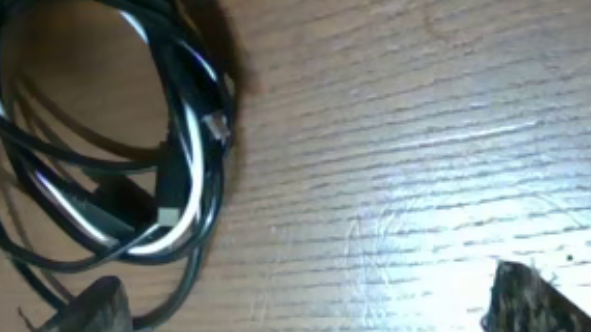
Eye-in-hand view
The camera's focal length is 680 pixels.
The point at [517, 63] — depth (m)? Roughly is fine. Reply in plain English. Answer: The distance from the camera to the point at [517, 63] comes out to 0.17m.
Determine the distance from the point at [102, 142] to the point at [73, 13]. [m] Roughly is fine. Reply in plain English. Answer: Taking depth into account, the point at [102, 142] and the point at [73, 13] are 0.05m apart.
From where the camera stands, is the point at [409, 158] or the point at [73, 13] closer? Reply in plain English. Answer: Looking at the point at [409, 158] and the point at [73, 13], the camera sits closer to the point at [409, 158].
